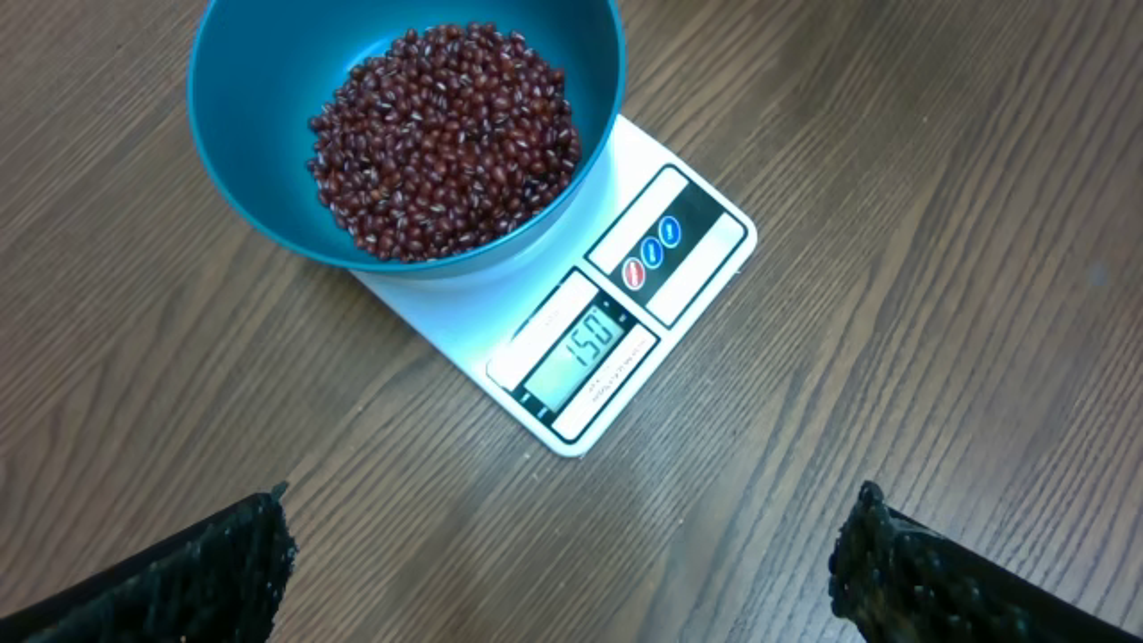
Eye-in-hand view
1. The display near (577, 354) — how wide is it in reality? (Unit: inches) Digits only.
0.8
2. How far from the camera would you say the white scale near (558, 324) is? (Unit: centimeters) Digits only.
28.1
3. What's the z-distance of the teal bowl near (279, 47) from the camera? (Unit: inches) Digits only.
10.1
